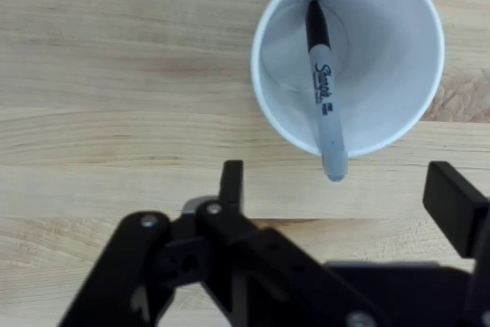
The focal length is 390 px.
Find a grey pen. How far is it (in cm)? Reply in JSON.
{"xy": [332, 143], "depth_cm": 17.4}
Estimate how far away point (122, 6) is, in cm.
25.2
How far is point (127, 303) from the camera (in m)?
0.081
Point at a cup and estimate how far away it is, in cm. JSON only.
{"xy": [383, 20], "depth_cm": 20.9}
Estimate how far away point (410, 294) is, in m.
0.087
